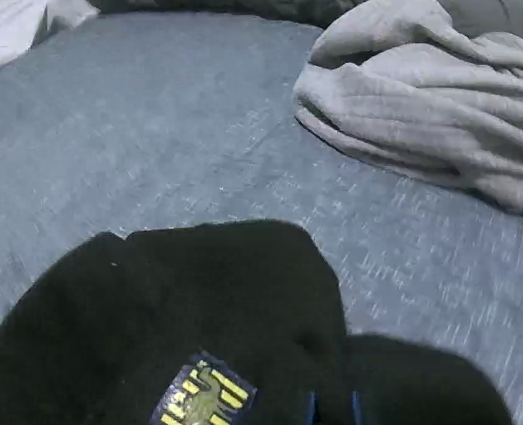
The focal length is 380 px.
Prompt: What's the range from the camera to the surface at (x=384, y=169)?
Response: 30.1 centimetres

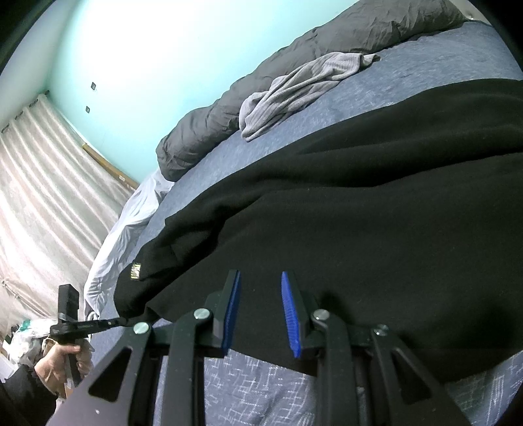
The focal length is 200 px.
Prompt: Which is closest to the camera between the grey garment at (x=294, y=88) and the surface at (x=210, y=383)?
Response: the surface at (x=210, y=383)

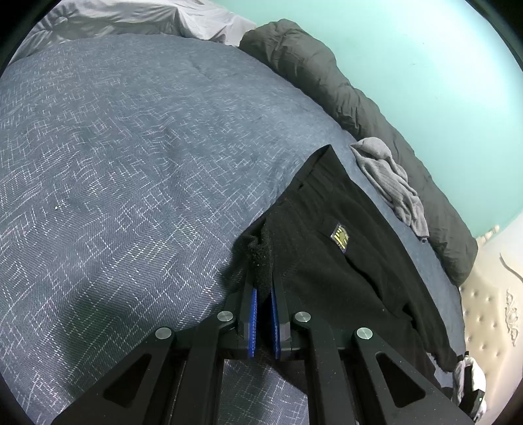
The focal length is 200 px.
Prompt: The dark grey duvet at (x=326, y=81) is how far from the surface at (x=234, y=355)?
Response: 83.6 centimetres

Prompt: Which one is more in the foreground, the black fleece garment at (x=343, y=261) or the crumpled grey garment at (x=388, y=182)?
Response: the black fleece garment

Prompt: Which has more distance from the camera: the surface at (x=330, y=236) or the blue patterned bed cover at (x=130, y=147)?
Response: the surface at (x=330, y=236)

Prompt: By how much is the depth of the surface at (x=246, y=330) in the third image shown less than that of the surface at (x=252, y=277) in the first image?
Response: 9.9 centimetres

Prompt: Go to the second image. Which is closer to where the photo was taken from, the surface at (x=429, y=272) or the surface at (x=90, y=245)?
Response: the surface at (x=429, y=272)

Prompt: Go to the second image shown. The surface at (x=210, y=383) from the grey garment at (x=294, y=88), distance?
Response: 63.4 centimetres

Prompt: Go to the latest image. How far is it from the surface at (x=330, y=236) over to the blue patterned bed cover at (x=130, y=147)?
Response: 21.6 centimetres

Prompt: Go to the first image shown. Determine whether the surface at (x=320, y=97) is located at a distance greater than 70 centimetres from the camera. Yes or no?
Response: no

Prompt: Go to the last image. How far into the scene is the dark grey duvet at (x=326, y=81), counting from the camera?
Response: 60.1 centimetres

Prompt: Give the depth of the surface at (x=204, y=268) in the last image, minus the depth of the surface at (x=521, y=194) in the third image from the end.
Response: -13.1 centimetres

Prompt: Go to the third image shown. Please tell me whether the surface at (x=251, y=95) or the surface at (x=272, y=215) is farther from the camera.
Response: the surface at (x=251, y=95)

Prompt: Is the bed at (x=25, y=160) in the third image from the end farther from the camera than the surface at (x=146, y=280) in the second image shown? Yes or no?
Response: yes

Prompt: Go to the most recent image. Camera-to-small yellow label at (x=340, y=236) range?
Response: 22.1 centimetres

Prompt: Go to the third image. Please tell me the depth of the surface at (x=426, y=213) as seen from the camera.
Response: 73.2 centimetres

